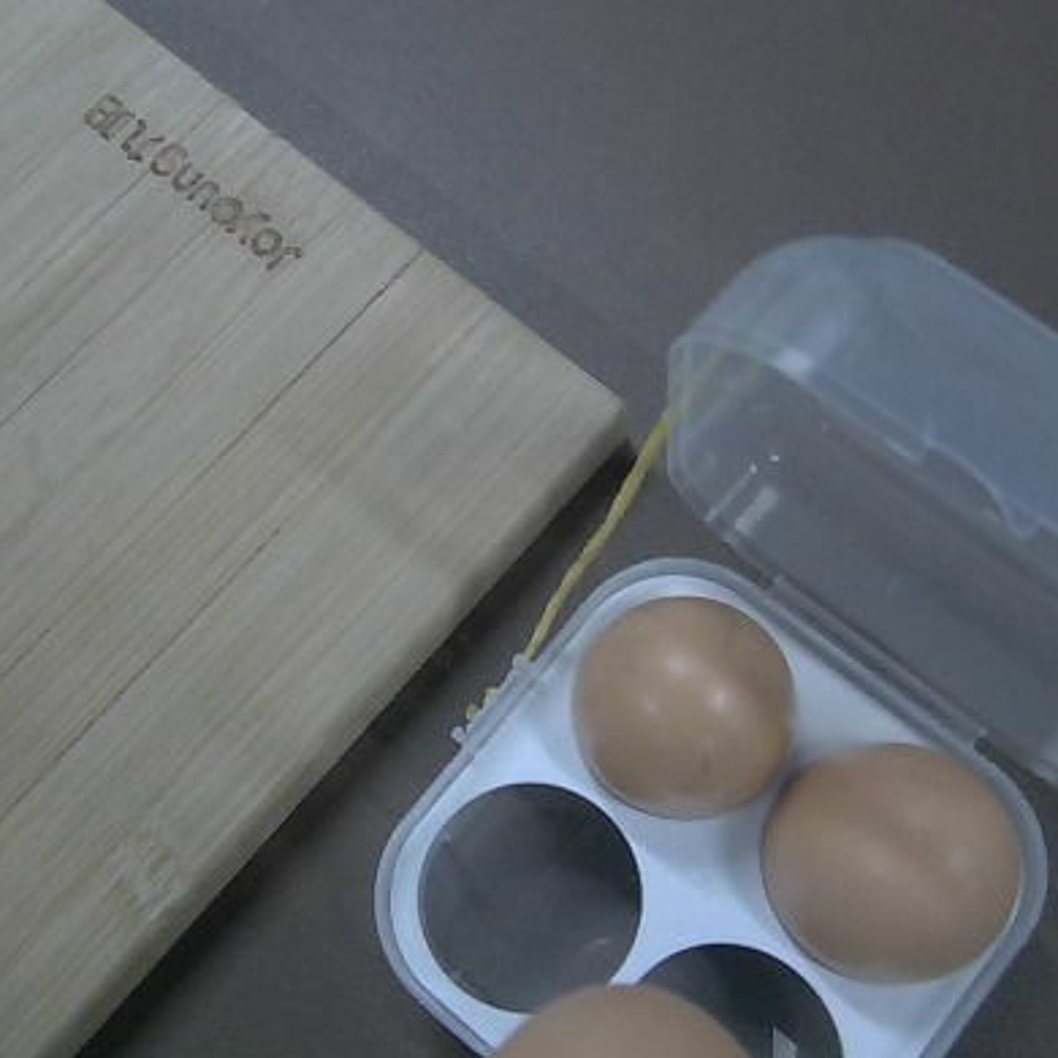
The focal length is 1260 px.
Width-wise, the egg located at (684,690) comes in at 4 cm.
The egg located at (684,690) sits 23 cm from the camera.
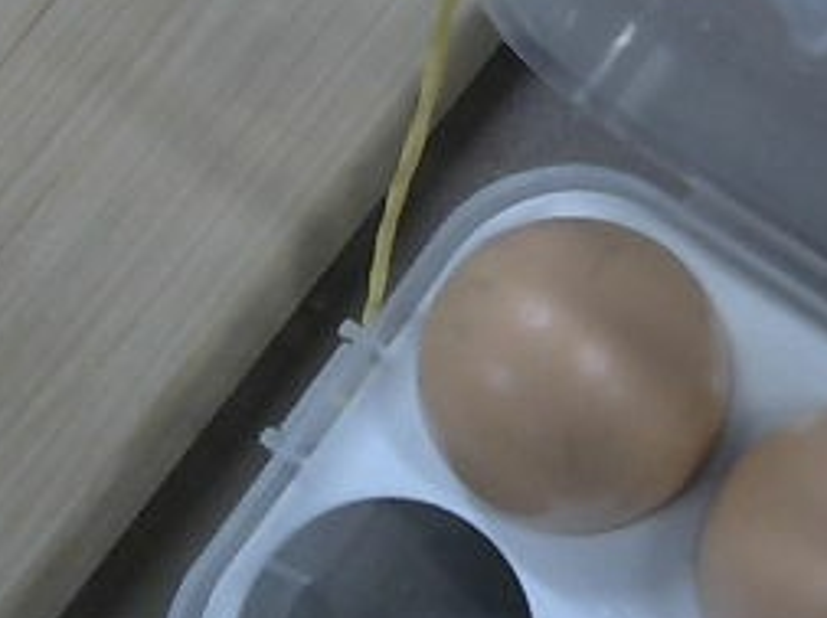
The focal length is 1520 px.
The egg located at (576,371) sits 19 cm from the camera.
